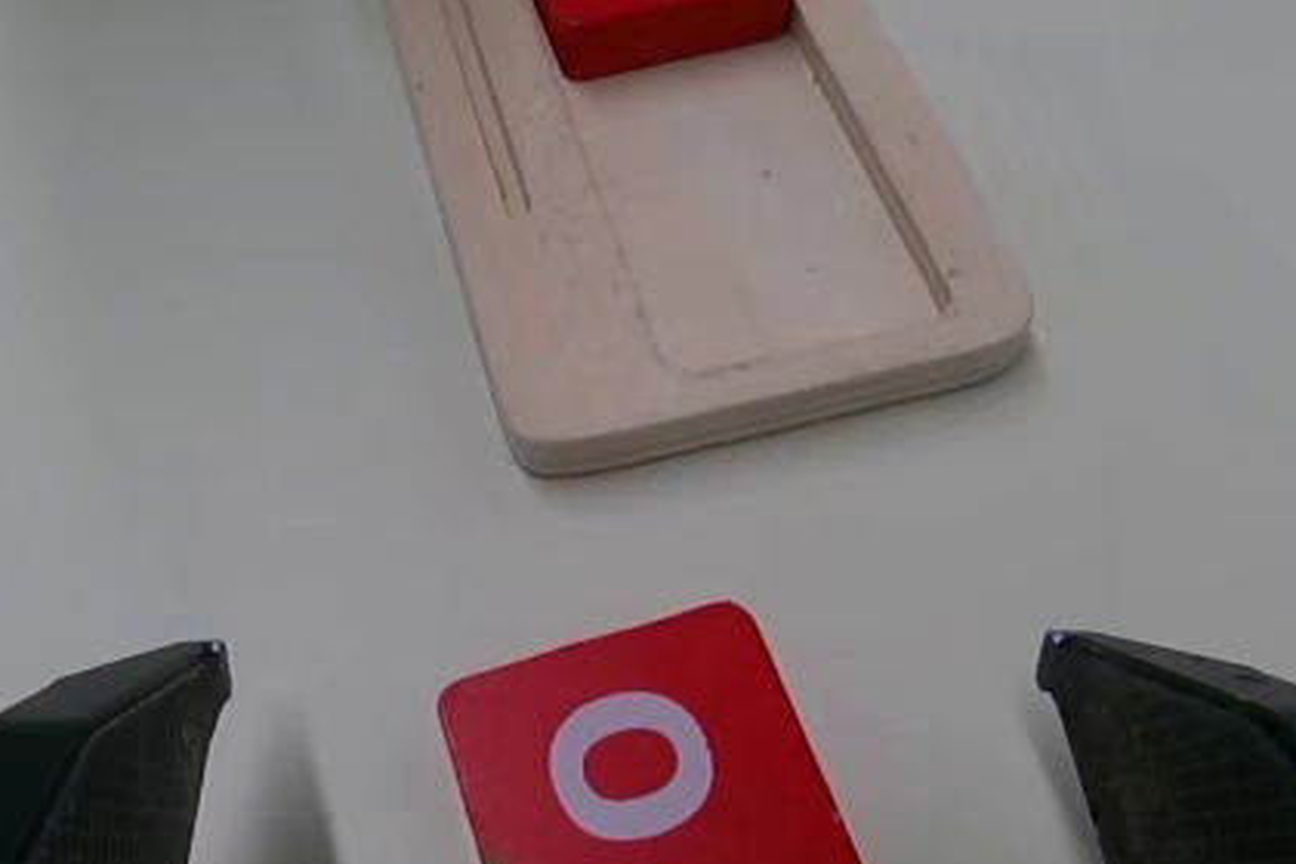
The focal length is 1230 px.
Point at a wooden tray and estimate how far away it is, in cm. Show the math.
Pixel: (735, 242)
Edge pixels: (430, 167), (884, 40)
Size in pixels = √((884 - 430)² + (167 - 40)²) = 471 px
Physical size ≈ 6.2 cm
Distance = focal length · physical size / size in pixels = 1230 · 6.2 / 471 = 16.2 cm
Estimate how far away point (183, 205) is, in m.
0.160
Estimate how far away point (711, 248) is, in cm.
14.9
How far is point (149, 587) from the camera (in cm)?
13.4
